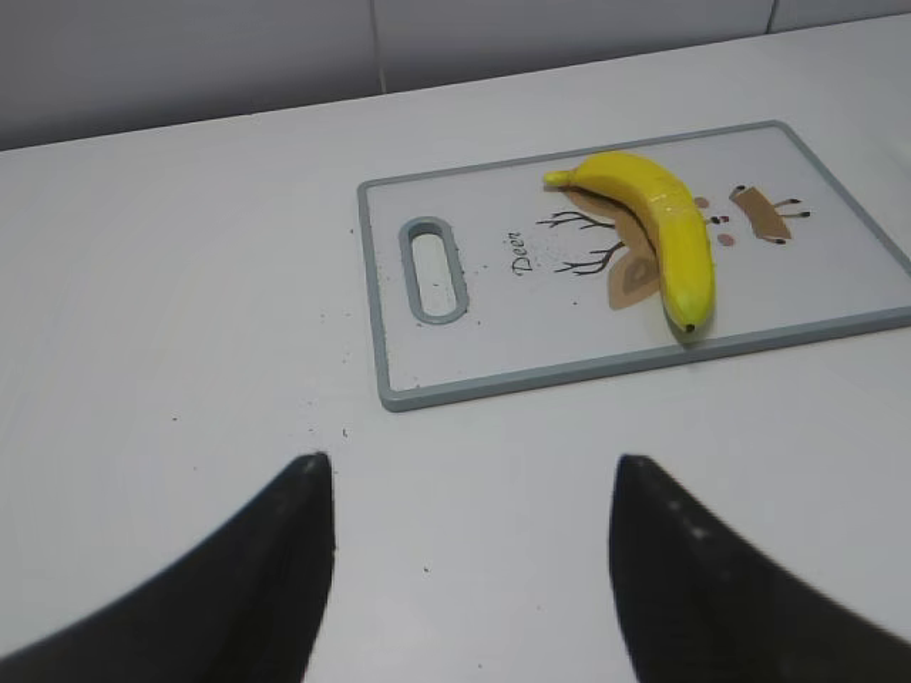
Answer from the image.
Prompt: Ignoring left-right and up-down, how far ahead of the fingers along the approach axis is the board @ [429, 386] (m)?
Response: 0.287 m.

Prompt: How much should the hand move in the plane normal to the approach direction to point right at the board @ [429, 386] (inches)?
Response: 0.9 in left, 4.6 in down.

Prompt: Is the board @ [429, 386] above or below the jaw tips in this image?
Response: Above.

